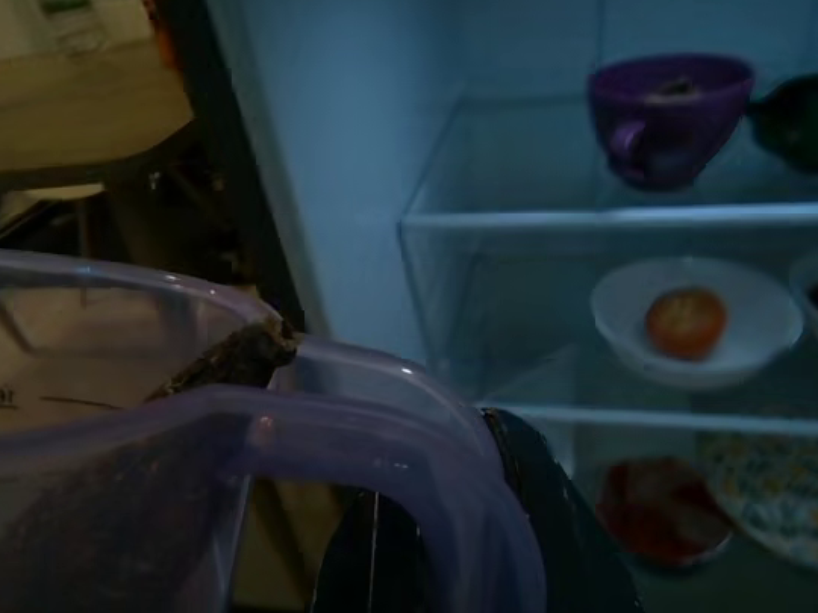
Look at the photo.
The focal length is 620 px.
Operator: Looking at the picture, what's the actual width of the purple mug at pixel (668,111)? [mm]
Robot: about 85 millimeters
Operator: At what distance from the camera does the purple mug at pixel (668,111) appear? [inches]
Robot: about 13.6 inches
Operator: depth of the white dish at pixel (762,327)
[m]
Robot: about 0.464 meters
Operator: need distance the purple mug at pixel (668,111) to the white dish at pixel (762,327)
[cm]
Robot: about 21.0 centimeters
